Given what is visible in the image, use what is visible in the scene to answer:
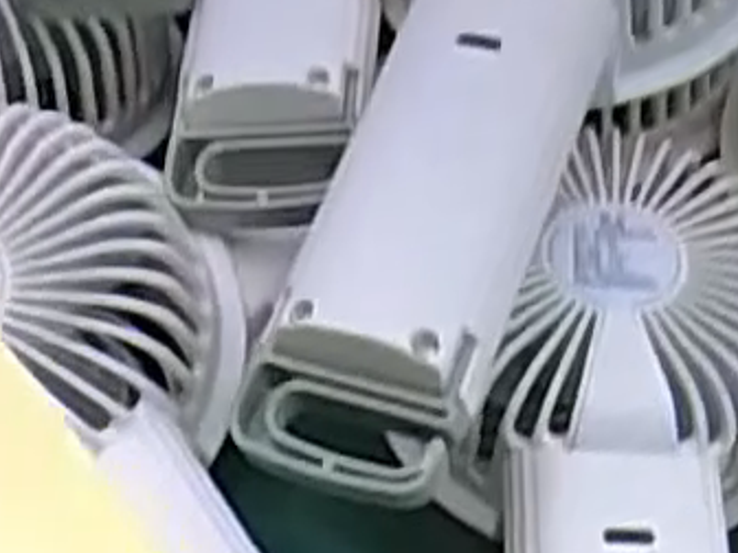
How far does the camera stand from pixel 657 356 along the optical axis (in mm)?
269

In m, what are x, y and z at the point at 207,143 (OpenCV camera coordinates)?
(-0.032, -0.026, 0.290)

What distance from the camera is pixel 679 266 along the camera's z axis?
0.897ft

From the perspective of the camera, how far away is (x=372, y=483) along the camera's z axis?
0.24m

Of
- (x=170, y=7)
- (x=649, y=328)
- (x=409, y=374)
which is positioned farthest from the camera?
(x=170, y=7)

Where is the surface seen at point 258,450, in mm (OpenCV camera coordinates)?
(-19, 30, 252)

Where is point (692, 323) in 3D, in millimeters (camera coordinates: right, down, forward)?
(61, 9, 272)

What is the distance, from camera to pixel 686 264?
274 mm

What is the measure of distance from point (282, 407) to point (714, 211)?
9.5 cm

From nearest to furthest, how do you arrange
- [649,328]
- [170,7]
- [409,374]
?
[409,374] < [649,328] < [170,7]

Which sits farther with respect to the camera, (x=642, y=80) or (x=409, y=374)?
(x=642, y=80)

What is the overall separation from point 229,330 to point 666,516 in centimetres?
9.0

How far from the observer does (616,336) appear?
0.27m

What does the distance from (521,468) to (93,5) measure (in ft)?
0.42

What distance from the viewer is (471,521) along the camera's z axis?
0.28 metres

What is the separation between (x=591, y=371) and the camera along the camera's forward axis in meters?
0.26

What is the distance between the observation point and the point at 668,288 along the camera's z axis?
0.893 feet

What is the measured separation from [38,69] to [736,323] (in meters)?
0.17

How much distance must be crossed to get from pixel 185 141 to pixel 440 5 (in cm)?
5.8

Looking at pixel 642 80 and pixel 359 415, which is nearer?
pixel 359 415

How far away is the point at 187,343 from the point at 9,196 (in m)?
0.04

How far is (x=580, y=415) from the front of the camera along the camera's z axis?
0.26 meters
